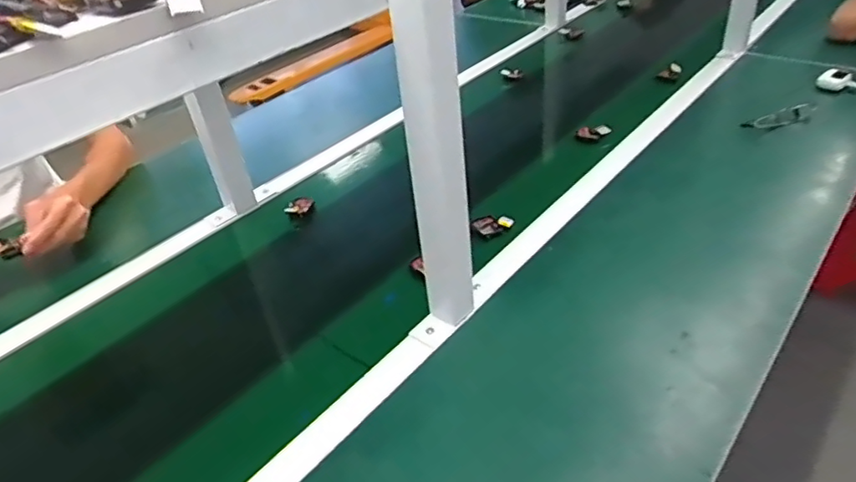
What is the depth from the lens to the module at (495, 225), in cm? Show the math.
Opposite edges: (474, 231), (513, 218)
Physical span parallel to the image plane ~ 6.0 cm
Apparent span = sqrt((513 - 474)**2 + (231 - 218)**2) = 41 px
Focal length ~ 590 px
Depth = focal length * physical span / apparent span = 590 * 6.0 / 41 = 86.3 cm
